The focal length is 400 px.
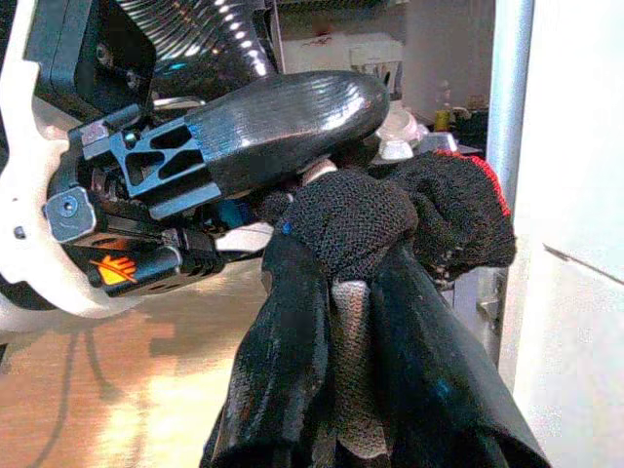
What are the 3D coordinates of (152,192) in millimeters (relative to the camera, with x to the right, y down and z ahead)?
(-42, -10, 106)

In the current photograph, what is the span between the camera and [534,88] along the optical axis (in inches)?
10.38

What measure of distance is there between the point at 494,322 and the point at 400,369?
0.32 metres

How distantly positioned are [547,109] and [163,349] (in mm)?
330

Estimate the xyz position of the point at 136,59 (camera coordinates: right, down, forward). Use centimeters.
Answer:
(-6.3, -6.1, 14.1)

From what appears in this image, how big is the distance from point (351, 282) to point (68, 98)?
104 millimetres

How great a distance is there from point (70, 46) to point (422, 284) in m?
0.12

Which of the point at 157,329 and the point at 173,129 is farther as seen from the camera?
the point at 157,329

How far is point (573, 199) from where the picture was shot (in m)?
0.25

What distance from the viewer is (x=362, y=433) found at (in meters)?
0.07

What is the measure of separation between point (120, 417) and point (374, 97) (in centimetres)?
32.7

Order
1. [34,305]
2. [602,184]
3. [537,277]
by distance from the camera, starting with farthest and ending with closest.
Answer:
1. [537,277]
2. [602,184]
3. [34,305]

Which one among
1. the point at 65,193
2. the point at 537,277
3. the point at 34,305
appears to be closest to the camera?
the point at 65,193

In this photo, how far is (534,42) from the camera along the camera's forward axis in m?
0.26

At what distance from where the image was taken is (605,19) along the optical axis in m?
0.22

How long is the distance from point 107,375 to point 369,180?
0.31 metres

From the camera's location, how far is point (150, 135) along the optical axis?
106 millimetres

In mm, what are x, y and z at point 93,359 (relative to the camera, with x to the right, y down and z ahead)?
(-170, 102, 307)

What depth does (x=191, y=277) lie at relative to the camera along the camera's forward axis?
123 mm

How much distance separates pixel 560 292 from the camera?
0.908 feet

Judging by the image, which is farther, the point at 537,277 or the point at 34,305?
the point at 537,277

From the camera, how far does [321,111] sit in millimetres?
103

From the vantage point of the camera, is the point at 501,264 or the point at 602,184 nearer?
the point at 501,264
